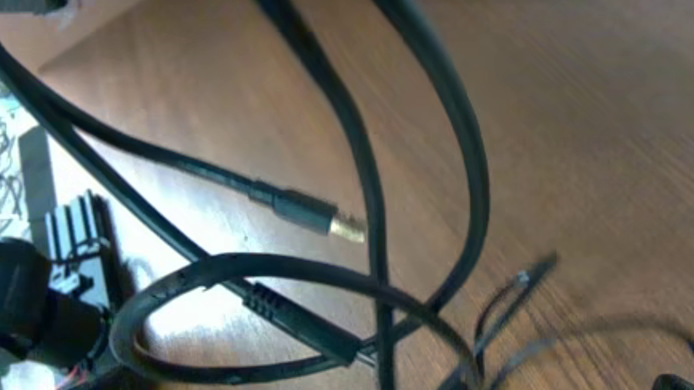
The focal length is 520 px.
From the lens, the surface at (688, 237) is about 14.9 inches away.
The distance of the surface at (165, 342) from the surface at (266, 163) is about 8.3 inches.
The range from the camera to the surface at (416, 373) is 16.0 inches.
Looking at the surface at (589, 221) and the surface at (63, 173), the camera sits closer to the surface at (589, 221).
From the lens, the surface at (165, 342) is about 20.3 inches away.
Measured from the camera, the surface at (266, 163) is 23.2 inches away.
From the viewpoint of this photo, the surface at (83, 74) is 32.5 inches away.
